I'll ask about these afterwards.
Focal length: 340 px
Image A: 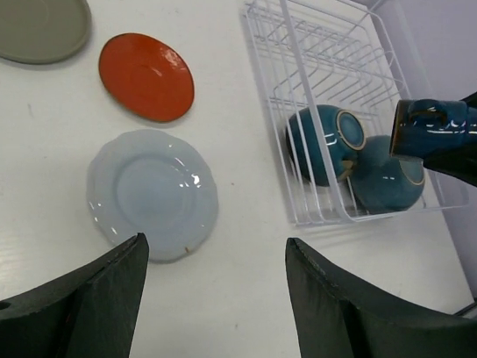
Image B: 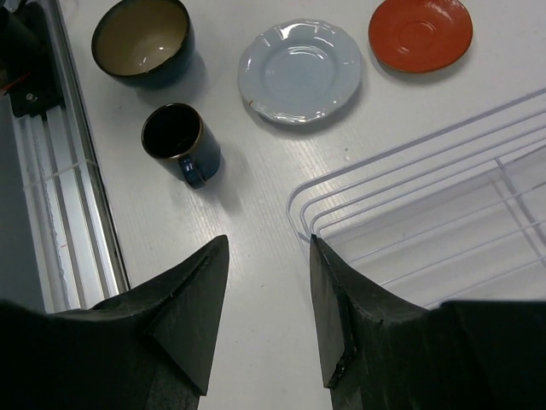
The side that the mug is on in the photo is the left.
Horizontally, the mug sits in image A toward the right.
